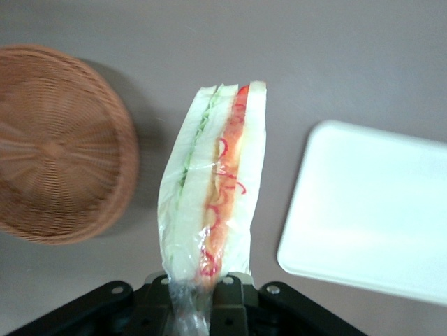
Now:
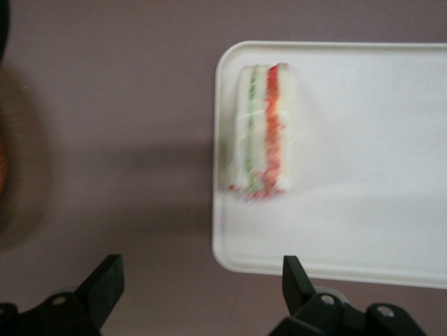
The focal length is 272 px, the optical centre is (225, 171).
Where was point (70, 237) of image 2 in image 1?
hidden
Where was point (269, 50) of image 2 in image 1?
[347, 125]
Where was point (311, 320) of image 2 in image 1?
on the gripper
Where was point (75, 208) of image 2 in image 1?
hidden
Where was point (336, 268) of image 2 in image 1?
[358, 277]
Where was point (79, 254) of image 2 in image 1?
hidden
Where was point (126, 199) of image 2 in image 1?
hidden
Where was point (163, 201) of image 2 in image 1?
hidden
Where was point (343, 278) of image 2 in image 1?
[362, 284]
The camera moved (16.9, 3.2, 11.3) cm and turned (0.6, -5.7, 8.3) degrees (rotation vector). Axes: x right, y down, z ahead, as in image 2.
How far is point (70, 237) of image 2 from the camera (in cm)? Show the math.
In image 1: hidden, so can't triangulate
Depth ≈ 36.5 cm
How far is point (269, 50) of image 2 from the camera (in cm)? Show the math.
In image 1: (347, 125)
Lens distortion: small
Without the rotation = (347, 125) rotated by (-0.6, 5.7, -8.3) degrees = (372, 106)
Disparity in x = 372 − 269 = 103 px
Pixels from centre = 372 − 225 = 147 px
Depth = (focal length × move right − pixels from centre × move ahead) ÷ disparity = (272 × 16.9 − 147 × 11.3) ÷ 103 = (4596.8 − 1661.1) ÷ 103 = 2935.7 ÷ 103 = 28.5 cm
